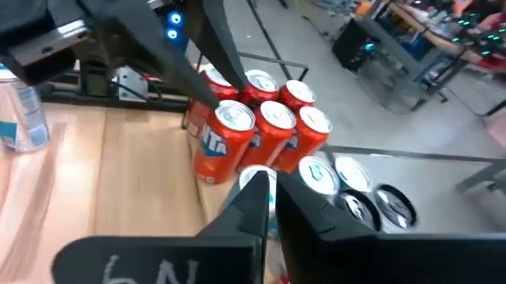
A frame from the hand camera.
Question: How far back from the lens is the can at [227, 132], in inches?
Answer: 12.4 in

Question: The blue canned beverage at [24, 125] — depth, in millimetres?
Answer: 329 mm

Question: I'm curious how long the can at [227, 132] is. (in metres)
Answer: 0.123 m

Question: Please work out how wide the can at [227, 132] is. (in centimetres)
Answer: 6.2 cm

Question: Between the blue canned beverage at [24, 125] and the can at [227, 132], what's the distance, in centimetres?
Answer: 26.5 cm

